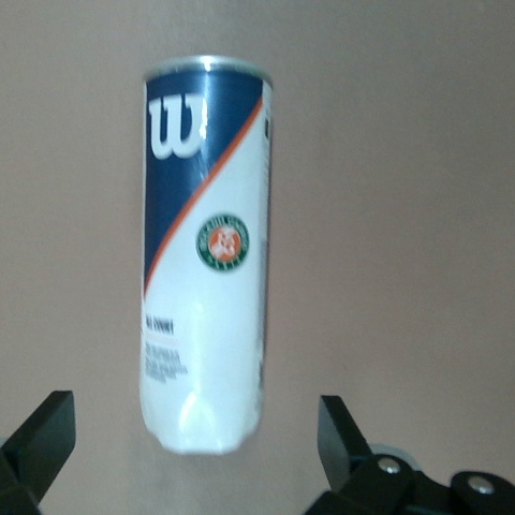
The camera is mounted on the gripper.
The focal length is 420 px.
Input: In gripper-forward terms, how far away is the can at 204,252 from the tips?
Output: 5.7 centimetres
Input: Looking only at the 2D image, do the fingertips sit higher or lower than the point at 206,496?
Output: higher
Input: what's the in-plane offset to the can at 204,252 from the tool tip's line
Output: right: 0.0 centimetres, up: 6.2 centimetres
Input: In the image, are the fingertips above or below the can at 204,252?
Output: below
